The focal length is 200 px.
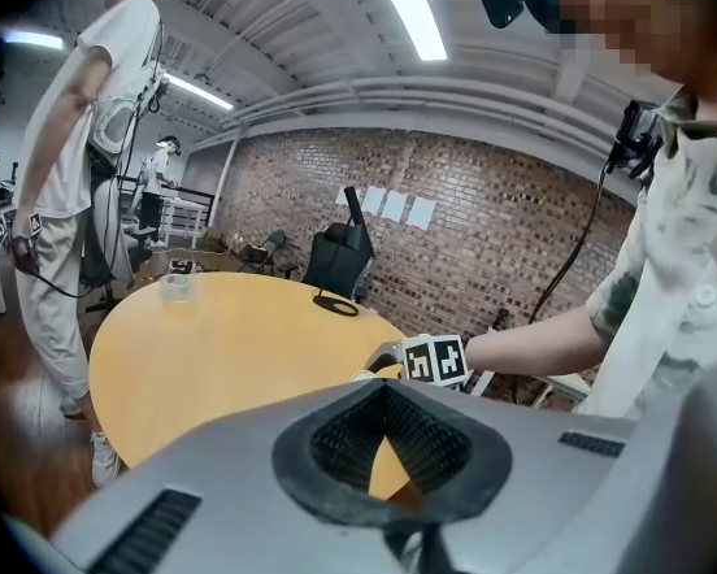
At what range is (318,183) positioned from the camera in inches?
89.70

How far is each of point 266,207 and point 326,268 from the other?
1.980 metres

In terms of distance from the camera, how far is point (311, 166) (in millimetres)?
2337

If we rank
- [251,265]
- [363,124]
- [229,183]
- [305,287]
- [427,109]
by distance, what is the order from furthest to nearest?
[229,183]
[251,265]
[363,124]
[427,109]
[305,287]

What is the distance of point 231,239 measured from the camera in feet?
10.842

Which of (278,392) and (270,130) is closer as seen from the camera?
(278,392)

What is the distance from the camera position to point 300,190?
2.427 meters

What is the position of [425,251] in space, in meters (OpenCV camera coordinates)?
(0.611, -0.333, 1.721)

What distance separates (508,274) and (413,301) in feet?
2.907

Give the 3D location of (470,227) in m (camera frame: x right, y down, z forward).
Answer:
(0.966, -0.524, 1.502)

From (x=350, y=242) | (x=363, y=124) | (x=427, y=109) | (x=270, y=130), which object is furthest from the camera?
(x=270, y=130)

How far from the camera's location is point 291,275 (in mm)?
2545

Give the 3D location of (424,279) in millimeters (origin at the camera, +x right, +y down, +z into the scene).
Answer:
(604, -68, 1744)

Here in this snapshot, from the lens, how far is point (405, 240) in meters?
1.803

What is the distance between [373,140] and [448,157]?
34.77 inches

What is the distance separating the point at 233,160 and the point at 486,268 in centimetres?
482.1

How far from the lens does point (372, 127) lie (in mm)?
1905

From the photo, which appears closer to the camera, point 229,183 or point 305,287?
point 305,287

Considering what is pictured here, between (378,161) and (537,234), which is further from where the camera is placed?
(378,161)

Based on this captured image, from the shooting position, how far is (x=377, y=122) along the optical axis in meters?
1.872

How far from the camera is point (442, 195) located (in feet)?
5.266

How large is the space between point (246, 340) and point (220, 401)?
7.83 inches

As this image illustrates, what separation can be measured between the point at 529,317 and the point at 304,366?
69.93 inches
